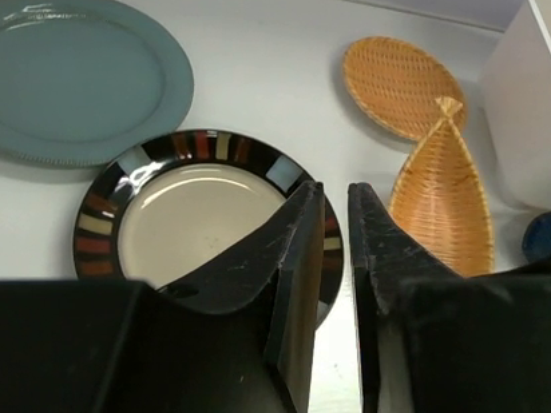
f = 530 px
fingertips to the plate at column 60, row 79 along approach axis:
26.1 cm
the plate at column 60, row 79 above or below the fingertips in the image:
Above
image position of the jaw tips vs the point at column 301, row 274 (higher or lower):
Higher
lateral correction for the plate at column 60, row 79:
Left
